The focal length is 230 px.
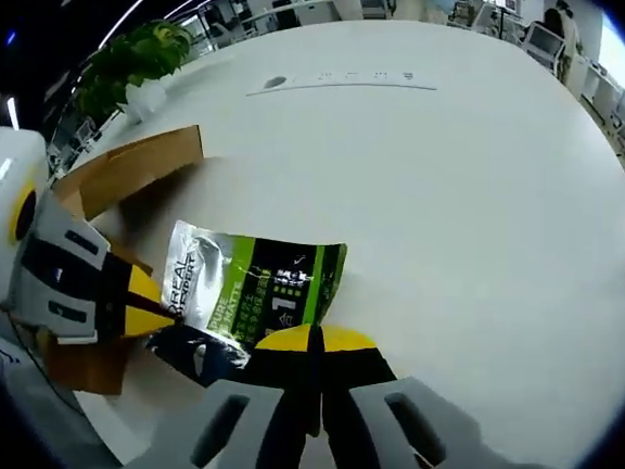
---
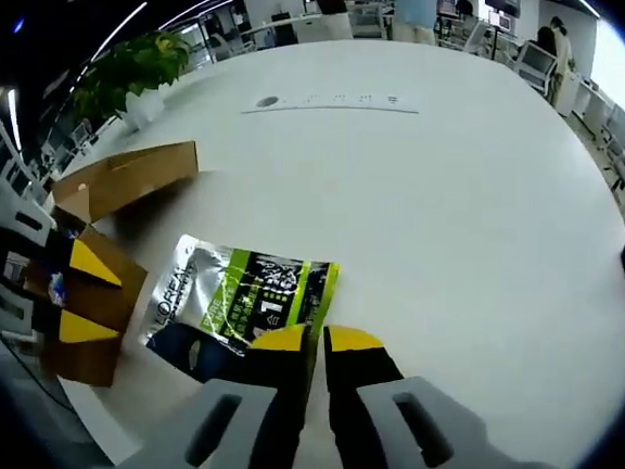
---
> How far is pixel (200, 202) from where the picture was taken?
0.238 metres from the camera.
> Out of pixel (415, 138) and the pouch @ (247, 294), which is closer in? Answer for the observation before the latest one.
The nearer one is the pouch @ (247, 294).
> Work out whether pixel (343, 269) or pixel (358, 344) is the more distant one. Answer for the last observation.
Probably pixel (343, 269).
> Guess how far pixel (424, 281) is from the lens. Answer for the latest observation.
The camera is 0.152 metres from pixel (424, 281).
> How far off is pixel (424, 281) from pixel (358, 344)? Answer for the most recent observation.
Around 0.094 metres, point to point.
